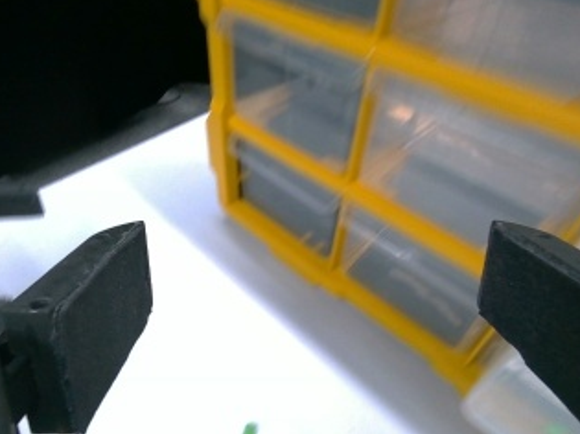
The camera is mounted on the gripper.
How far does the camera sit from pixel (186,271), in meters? 0.359m.
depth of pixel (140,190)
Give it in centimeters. Maybe 43.1cm.
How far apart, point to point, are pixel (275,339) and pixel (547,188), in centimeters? approx 21.5cm
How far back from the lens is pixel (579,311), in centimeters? Roughly 7.1cm.
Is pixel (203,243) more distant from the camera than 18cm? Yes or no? yes
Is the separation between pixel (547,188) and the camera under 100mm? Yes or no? no
